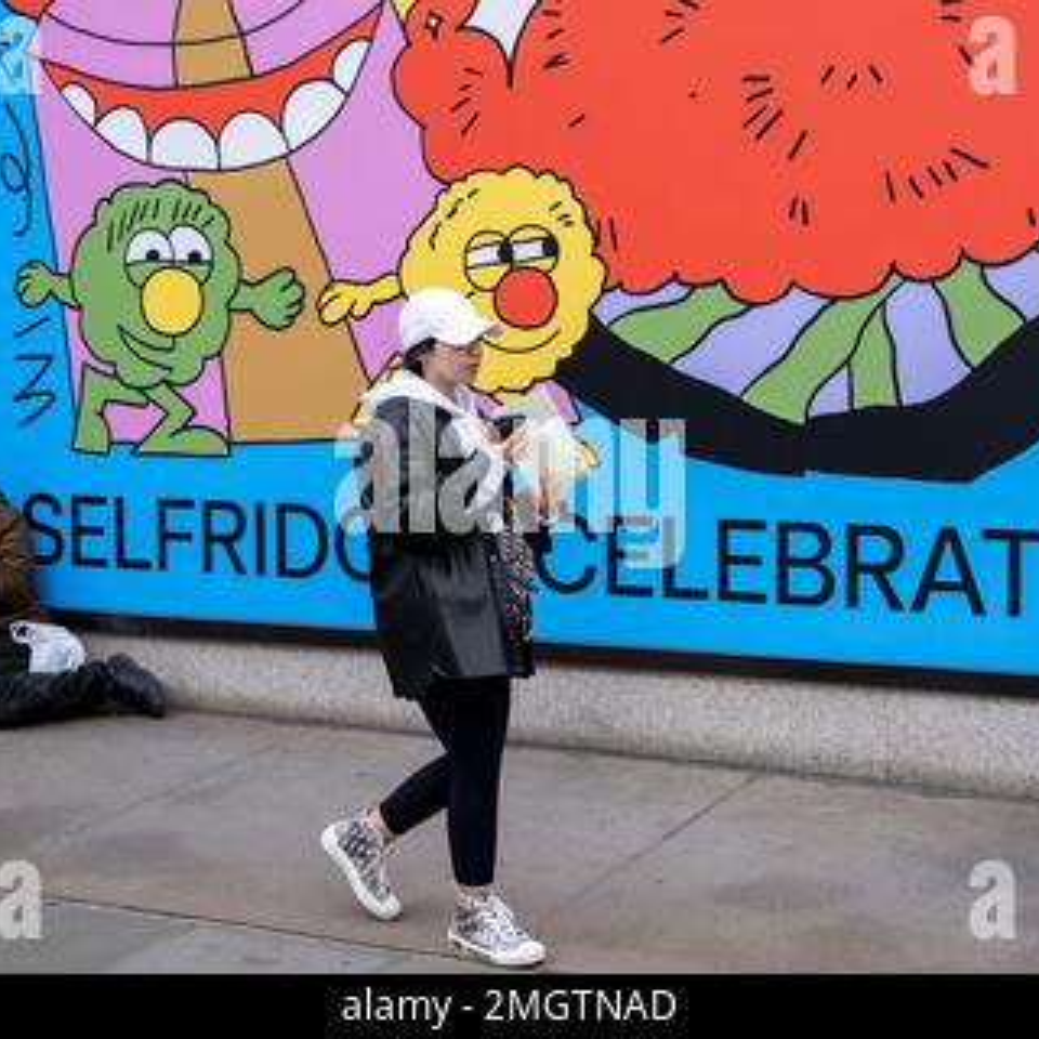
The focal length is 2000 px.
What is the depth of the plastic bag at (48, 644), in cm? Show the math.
Edge pixels: (12, 641), (84, 645)
Actual size ≈ 29.3 cm
Size in the image = √((84 - 12)² + (645 - 641)²) = 72 px
Distance from the camera = focal length · actual size / size in the image = 2000 · 29.3 / 72 = 813.9 cm
